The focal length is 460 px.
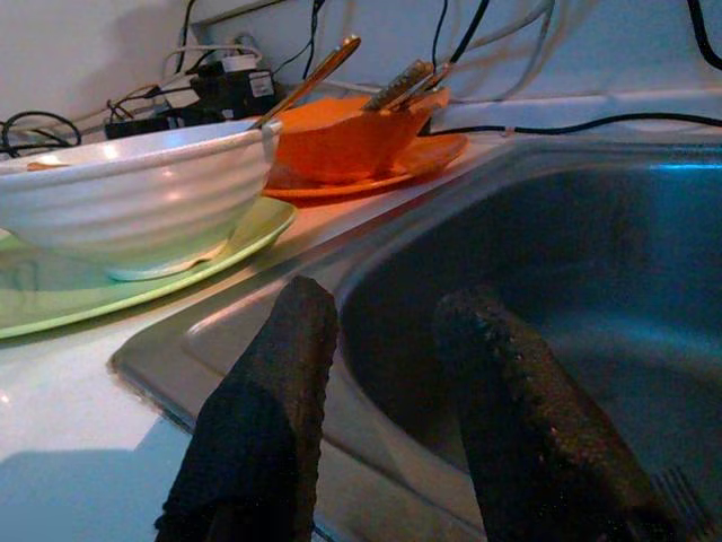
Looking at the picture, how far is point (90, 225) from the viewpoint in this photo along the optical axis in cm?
20.2

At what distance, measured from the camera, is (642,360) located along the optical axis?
37.0 cm

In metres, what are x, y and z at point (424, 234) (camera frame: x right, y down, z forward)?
(0.040, -0.020, 0.286)

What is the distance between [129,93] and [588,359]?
0.798 metres

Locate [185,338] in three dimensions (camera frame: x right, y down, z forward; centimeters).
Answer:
(-7.1, 2.9, 18.0)

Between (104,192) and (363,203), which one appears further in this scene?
(363,203)

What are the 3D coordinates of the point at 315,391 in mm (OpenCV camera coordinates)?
(-8, 21, 74)

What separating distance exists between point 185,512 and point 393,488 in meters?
0.055

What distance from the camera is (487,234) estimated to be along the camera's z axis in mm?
336

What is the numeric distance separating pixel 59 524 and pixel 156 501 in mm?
24

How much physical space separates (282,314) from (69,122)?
0.806 m

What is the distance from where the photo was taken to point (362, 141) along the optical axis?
13.73 inches

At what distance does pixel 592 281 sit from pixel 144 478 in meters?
0.370

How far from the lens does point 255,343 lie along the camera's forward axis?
0.081 meters

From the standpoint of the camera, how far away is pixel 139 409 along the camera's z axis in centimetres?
14.8

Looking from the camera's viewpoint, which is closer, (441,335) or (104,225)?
(441,335)

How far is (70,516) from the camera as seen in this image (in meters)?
0.113

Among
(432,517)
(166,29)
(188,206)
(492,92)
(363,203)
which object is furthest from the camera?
(166,29)

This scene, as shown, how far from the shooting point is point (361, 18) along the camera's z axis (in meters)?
0.578

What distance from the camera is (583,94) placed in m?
0.447

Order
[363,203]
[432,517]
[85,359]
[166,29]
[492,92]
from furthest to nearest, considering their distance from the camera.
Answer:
[166,29] > [492,92] > [363,203] > [85,359] > [432,517]

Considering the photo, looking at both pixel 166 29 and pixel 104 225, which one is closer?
pixel 104 225

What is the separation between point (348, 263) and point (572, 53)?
0.359 meters
